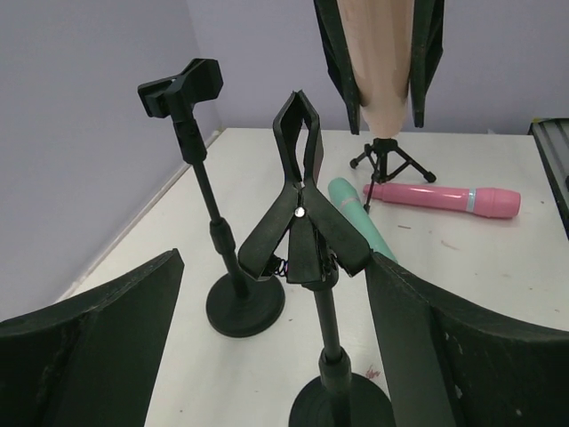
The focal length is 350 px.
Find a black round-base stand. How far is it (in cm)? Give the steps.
Location: (236, 316)
Opposite edges: (206, 304), (281, 308)
Size in pixels = √((281 - 206)² + (308 - 304)²) = 75 px
Physical size ≈ 10.4 cm
Depth = focal length · physical size / size in pixels = 350 · 10.4 / 75 = 48.5 cm
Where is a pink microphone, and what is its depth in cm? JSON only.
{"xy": [484, 202], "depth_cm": 52.0}
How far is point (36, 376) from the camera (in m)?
0.064
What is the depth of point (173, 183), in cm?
76.3
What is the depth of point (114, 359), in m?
0.092
